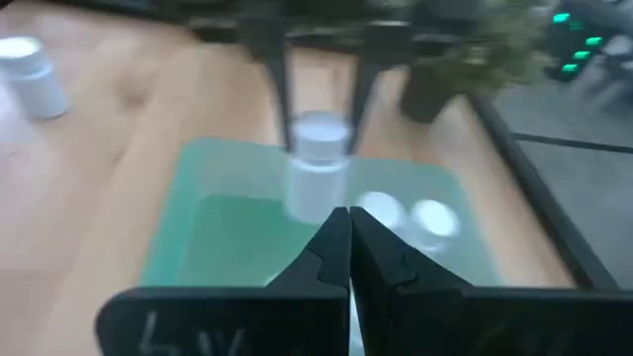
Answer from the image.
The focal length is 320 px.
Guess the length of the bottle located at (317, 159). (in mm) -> 75 mm.
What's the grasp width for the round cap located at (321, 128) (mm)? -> 34 mm.
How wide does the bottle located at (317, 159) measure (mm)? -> 37 mm.
